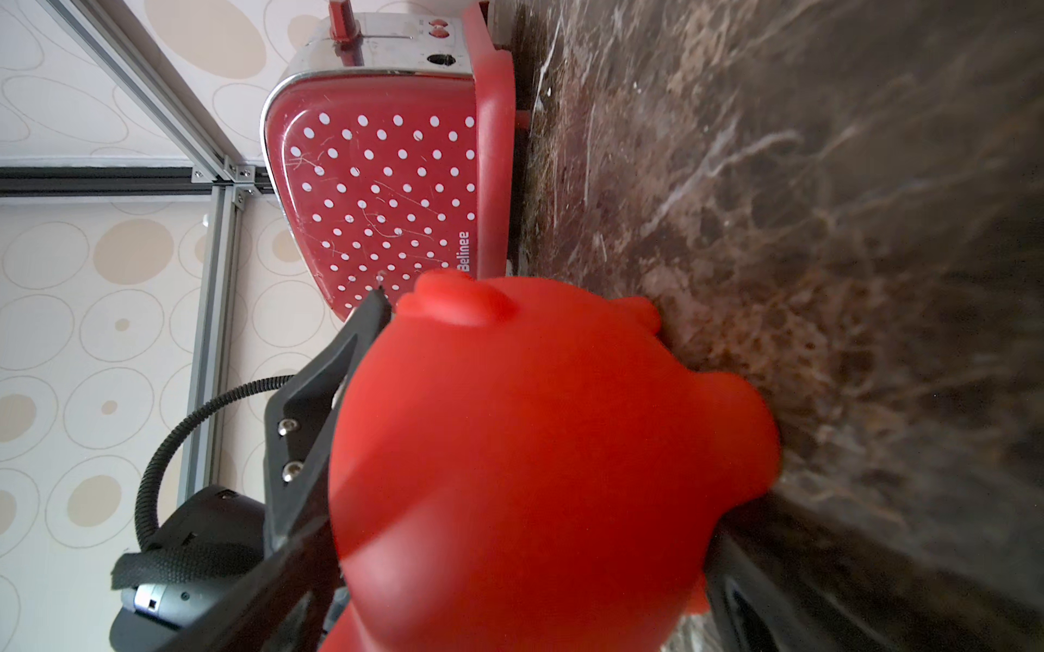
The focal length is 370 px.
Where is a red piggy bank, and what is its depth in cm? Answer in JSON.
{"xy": [476, 487], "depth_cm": 7.4}
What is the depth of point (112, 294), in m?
0.55
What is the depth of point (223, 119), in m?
0.52
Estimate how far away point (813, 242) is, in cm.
7.0
